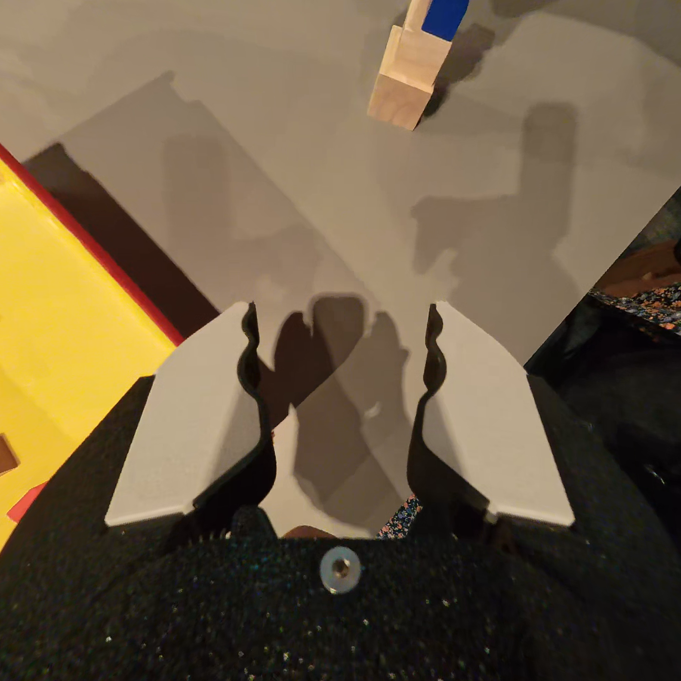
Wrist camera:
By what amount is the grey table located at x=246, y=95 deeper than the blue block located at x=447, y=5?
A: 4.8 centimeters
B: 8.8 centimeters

B

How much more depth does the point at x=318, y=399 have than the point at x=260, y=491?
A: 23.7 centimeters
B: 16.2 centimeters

A

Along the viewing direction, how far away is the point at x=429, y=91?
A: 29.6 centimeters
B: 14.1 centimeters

A

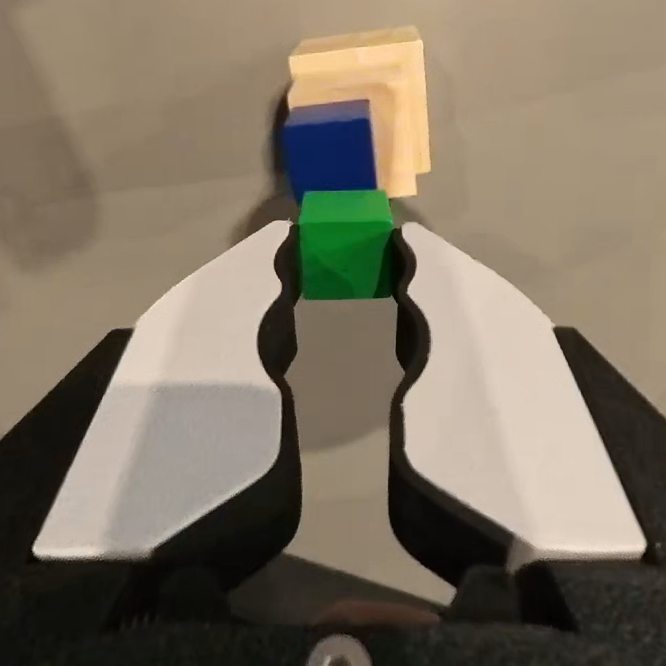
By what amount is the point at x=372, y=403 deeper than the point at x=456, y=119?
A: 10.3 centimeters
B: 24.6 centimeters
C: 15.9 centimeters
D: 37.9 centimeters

A

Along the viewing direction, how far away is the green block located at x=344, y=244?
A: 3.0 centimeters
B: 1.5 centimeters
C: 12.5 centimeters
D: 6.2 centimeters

C

